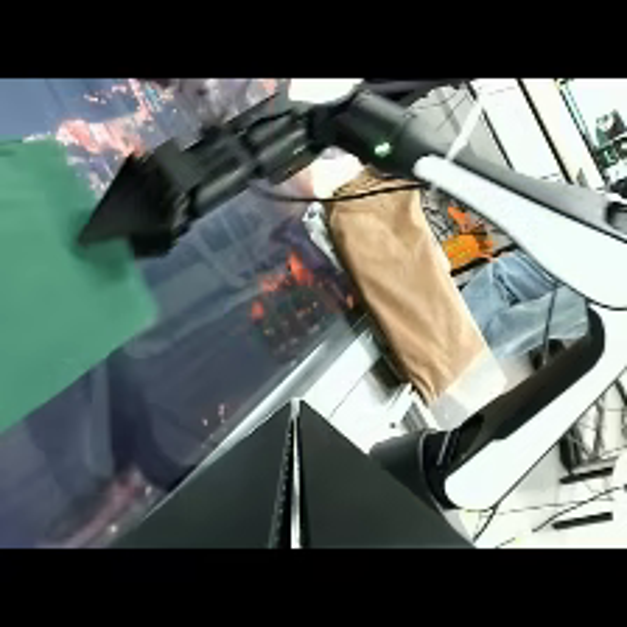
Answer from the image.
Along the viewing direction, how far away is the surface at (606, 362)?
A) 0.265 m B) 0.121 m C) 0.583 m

C)

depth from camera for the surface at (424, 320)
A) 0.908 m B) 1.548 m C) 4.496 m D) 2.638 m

A)

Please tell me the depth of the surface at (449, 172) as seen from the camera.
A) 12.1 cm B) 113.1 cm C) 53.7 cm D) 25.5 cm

C)

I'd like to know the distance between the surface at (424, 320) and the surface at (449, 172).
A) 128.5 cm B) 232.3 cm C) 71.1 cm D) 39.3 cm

D)

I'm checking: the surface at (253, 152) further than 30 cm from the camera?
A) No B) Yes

B)

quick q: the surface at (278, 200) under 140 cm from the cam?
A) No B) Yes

B)

